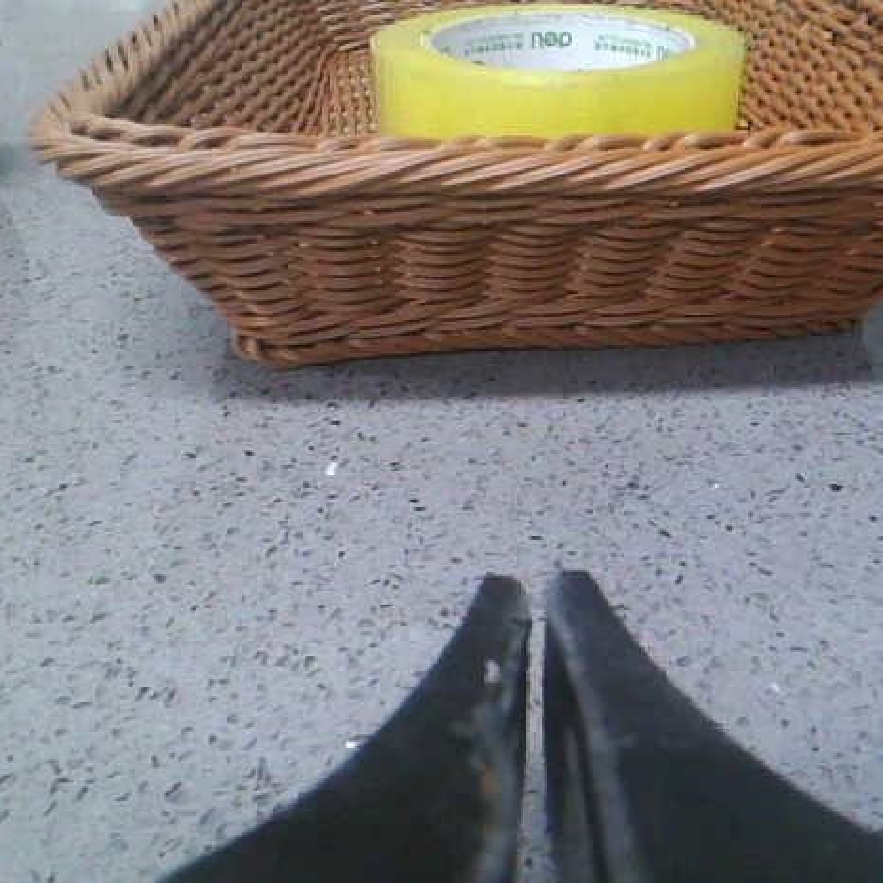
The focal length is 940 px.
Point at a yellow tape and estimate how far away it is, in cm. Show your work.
Location: (441, 65)
Endpoints: (374, 70), (742, 70)
Apparent span = 742 - 374 = 368 px
Physical span: about 10.3 cm
Distance = focal length * physical span / apparent span = 940 * 10.3 / 368 = 26.3 cm
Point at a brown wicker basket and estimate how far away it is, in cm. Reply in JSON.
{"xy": [344, 243], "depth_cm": 21.1}
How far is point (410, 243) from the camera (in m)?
0.214
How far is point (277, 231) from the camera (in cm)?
20.7
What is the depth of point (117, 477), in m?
0.213
